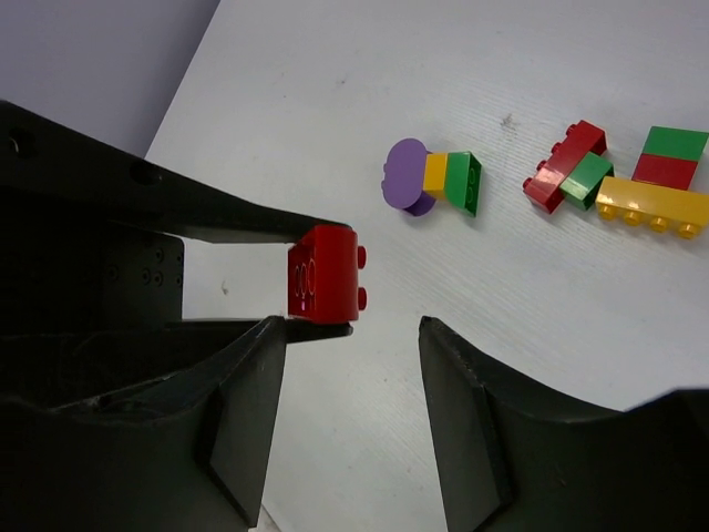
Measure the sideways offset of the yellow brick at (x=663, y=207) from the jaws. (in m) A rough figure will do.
Right 0.20 meters.

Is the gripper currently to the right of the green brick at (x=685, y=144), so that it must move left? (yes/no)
No.

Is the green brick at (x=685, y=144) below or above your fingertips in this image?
Above.

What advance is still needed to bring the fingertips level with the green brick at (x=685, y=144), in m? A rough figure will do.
0.16 meters.

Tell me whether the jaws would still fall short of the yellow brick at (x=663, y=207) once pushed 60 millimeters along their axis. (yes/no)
Yes.

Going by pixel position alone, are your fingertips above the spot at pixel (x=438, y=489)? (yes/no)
Yes.

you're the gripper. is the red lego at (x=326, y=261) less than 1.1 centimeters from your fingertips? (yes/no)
No.

